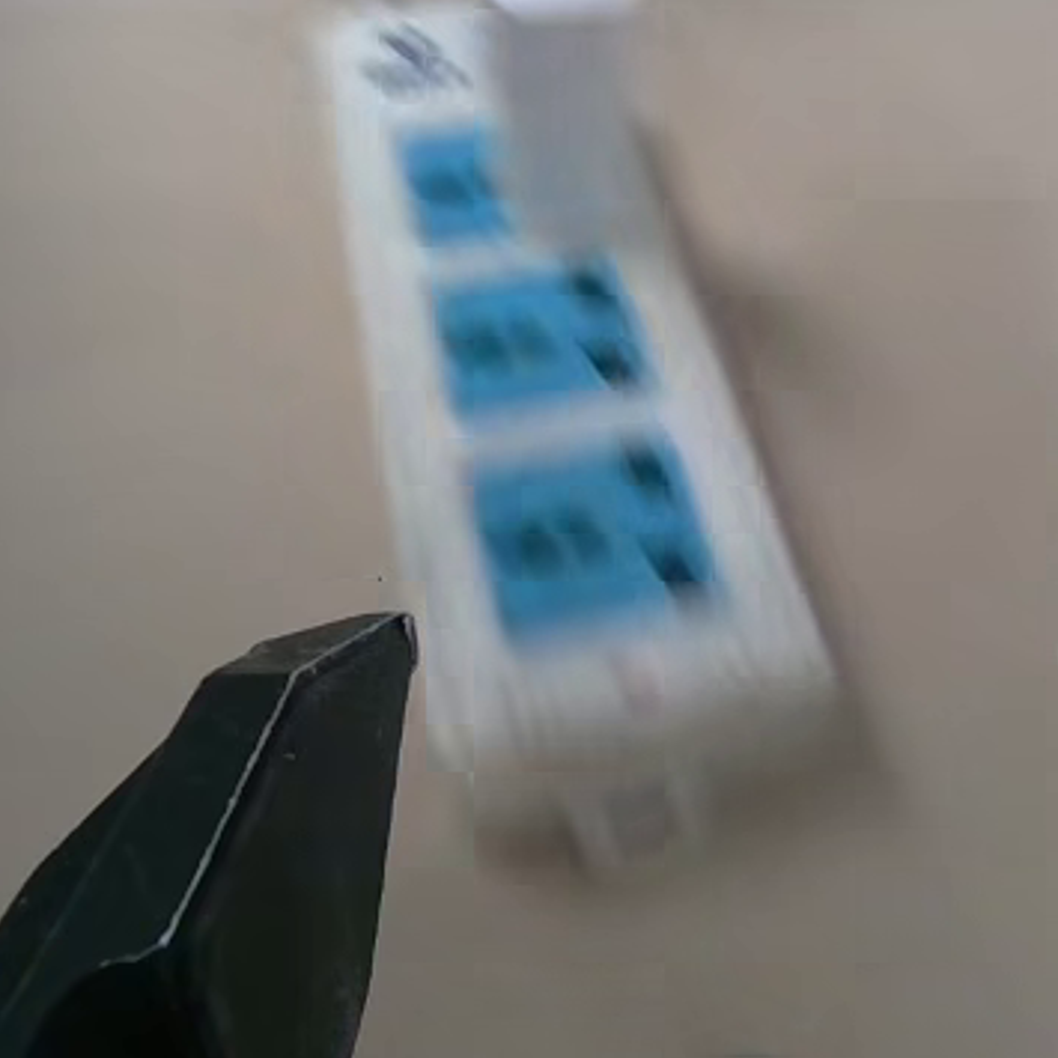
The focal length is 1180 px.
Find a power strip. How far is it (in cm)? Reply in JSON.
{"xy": [621, 651], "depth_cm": 16.8}
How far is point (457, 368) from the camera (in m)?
0.195
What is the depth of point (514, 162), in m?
0.203
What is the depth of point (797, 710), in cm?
19.1
